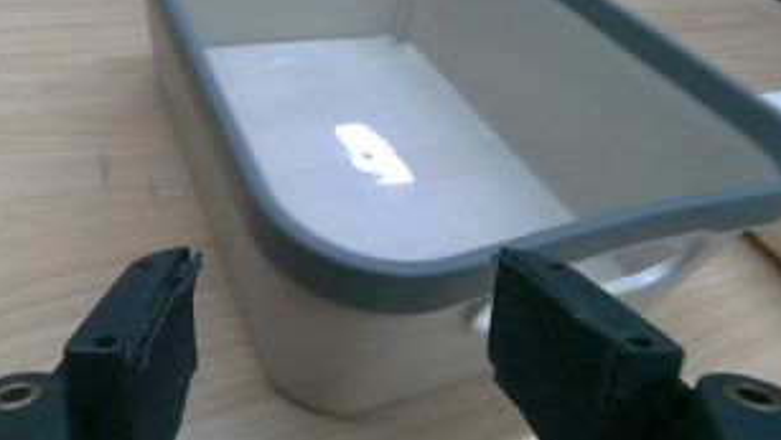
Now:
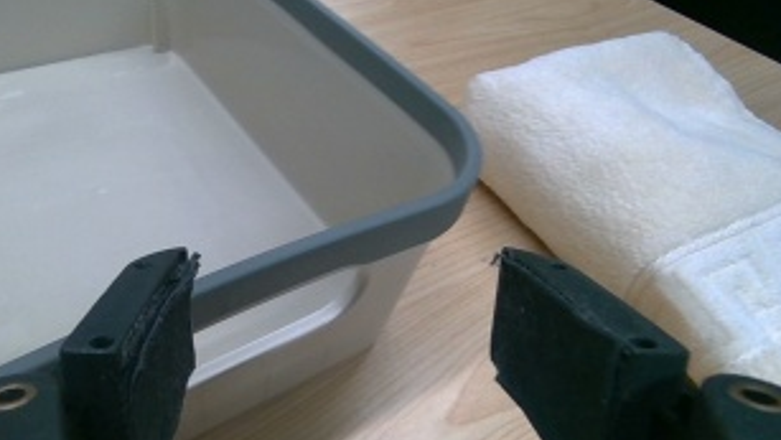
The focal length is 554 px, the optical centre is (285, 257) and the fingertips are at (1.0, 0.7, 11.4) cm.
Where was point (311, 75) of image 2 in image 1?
[591, 72]
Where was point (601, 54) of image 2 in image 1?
out of view
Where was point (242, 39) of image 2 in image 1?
[507, 35]
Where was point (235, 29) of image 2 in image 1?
[500, 25]
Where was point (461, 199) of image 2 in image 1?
out of view
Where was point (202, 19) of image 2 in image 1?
[456, 15]
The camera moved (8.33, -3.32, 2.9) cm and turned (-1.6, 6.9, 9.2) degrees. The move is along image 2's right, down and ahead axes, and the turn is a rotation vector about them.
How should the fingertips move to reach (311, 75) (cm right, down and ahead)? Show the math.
Same point in image 1: (591, 72)
Lens distortion: small
Without the rotation = (591, 72) rotated by (1.6, -6.9, -9.2) degrees = (479, 25)
Shift in x = 479 - 311 = 168 px
Pixels from centre = 479 - 285 = 194 px
Depth = (focal length * move right - pixels from centre * move ahead) / shift = (554 * 8.33 - 194 * 2.9) / 168 = (4614.82 - 562.6) / 168 = 4052.22 / 168 = 24.1 cm
Right of the camera = (x - centre x) * depth / focal length = (311 - 285) * 24.1 / 554 = 1.1 cm
Down from the camera = (y - centre y) * depth / focal length = (75 - 257) * 24.1 / 554 = -7.9 cm
From the fingertips = (right, down, depth) - fingertips = (1.1, -7.9, 24.1) - (1.0, 0.7, 11.4) = (0.1, -8.6, 12.7) cm
Would closing now pinch that exact spot? no
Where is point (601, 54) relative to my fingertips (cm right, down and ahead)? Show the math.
Same point in image 1: out of view, so can't triangulate
Estimated depth: about 29.4 cm
Right of the camera: about 17.0 cm
Down from the camera: about -10.9 cm
From the fingertips = (right, down, depth) - fingertips = (17.0, -10.9, 29.4) - (1.0, 0.7, 11.4) = (16.0, -11.6, 18.0) cm
Would closing now pinch that exact spot? no
